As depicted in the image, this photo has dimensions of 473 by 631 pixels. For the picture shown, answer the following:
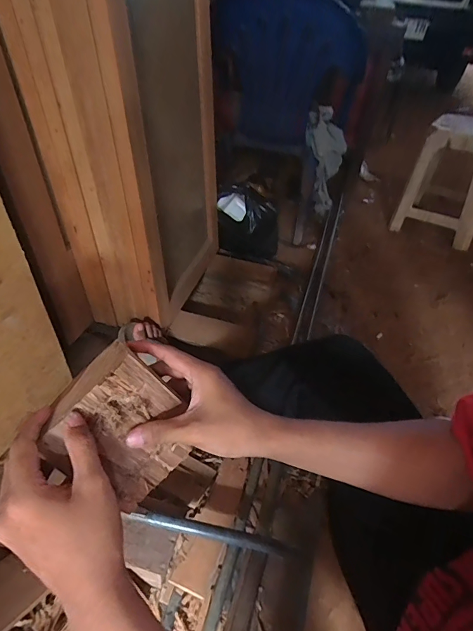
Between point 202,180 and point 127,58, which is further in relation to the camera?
point 202,180

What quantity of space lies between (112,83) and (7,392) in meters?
0.622

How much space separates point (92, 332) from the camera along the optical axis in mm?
1113

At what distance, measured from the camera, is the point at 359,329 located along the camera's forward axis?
1212 millimetres

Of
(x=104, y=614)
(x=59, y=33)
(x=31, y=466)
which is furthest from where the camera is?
(x=59, y=33)

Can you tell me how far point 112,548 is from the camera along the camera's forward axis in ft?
0.921

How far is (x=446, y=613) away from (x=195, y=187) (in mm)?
1181

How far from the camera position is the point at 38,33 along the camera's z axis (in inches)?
24.83

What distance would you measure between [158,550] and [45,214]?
744mm

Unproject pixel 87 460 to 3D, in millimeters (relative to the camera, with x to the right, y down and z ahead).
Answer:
(-121, 118, 301)

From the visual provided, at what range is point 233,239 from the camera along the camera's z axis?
4.458ft

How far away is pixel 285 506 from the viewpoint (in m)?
0.775

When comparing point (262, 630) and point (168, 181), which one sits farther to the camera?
point (168, 181)

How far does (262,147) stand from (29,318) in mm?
1231

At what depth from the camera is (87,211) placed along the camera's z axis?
2.769ft

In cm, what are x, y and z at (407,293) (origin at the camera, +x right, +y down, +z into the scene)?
(65.7, -8.4, 142.1)

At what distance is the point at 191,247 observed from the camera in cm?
125.1

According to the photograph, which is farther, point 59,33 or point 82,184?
point 82,184

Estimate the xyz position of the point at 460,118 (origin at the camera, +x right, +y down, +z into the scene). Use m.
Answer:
(0.796, -0.699, 1.313)

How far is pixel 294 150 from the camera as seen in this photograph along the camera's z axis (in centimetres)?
152.0

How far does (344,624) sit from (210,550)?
0.264 meters

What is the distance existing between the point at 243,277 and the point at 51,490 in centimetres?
108.4

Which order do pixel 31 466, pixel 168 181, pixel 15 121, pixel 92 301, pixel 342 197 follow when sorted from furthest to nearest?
pixel 342 197
pixel 168 181
pixel 92 301
pixel 15 121
pixel 31 466
